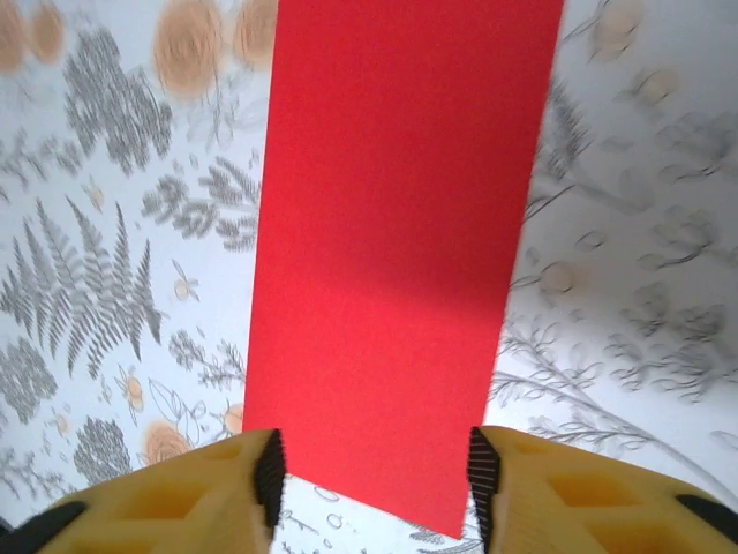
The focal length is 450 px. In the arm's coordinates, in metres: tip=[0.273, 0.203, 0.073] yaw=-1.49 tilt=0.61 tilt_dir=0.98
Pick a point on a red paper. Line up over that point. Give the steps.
Red paper: at (406, 110)
Spot straight below the gripper: (465, 372)
Error right in the picture ≈ -0.018 m
Error up in the picture ≈ 0.086 m
Picture right, in the arm's axes = (cos(yaw), sin(yaw)) = (cos(-1.49), sin(-1.49)) = (0.081, -0.997)
Picture up, in the arm's axes = (-sin(yaw), cos(yaw)) = (0.997, 0.081)
Move = error right * picture right + error up * picture up = -0.018 * (0.081, -0.997) + 0.086 * (0.997, 0.081) = (0.084, 0.025) m
Goal = tip + move = (0.273, 0.203) + (0.084, 0.025) = (0.357, 0.228) m
Distance to move = sqrt(0.084^2 + 0.025^2) = 0.088 m
Already lined up (within 0.02 m)? 0.088 >= 0.02, so no
